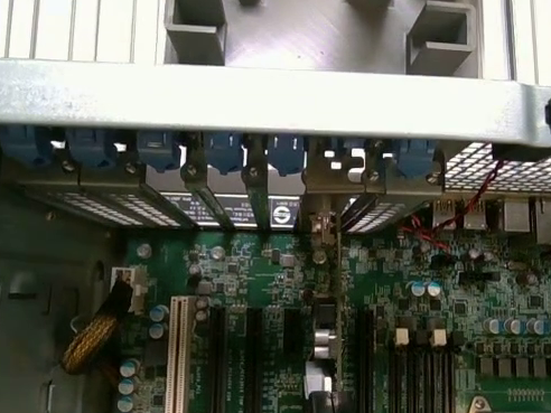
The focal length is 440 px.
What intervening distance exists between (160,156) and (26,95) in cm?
4.0

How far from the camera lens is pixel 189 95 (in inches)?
4.32

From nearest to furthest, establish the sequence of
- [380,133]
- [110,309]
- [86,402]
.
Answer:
[380,133] < [110,309] < [86,402]

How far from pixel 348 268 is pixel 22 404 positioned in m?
0.169

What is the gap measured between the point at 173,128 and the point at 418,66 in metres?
0.216

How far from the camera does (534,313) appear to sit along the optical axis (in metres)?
0.248

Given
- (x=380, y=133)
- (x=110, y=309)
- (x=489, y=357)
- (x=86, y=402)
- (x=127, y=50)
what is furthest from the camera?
(x=127, y=50)

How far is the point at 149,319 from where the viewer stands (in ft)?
0.809

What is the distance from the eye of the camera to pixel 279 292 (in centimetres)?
25.1

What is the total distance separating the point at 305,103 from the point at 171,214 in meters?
0.117

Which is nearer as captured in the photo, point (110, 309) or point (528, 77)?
point (110, 309)

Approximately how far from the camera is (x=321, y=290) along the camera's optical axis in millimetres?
251

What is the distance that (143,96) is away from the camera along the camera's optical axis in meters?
0.109

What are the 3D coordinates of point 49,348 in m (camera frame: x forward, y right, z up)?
(0.185, -0.095, -0.060)

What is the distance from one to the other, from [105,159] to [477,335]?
218 millimetres

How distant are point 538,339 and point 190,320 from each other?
0.200 m

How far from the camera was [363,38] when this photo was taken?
301mm

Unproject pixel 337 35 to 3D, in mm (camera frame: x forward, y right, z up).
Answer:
(301, 42, 115)

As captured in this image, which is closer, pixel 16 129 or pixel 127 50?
pixel 16 129

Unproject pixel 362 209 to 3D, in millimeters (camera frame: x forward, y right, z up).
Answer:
(183, 36, -1)

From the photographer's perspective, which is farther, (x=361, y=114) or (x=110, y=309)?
(x=110, y=309)

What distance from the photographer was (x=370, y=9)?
30.5cm

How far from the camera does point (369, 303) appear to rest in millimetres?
249
